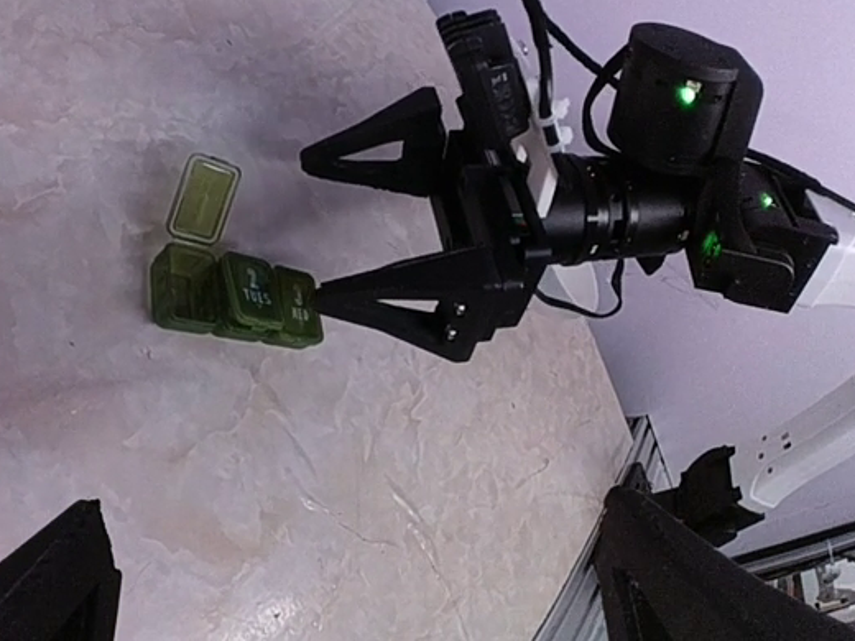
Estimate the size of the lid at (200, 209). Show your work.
Real size ≈ 4.0 cm
Opposite edges: (191, 240), (216, 160)
Apparent size = √((216 − 191)² + (240 − 160)²) = 84 px
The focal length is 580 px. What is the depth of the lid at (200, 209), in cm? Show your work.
Depth = focal length × real size / apparent size = 580 × 4.0 / 84 = 27.6 cm
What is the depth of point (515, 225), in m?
0.247
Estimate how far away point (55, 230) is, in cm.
23.9
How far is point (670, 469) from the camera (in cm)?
69.1
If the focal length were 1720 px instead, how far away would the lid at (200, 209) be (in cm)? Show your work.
Depth = focal length × real size / apparent size = 1720 × 4.0 / 84 = 81.9 cm
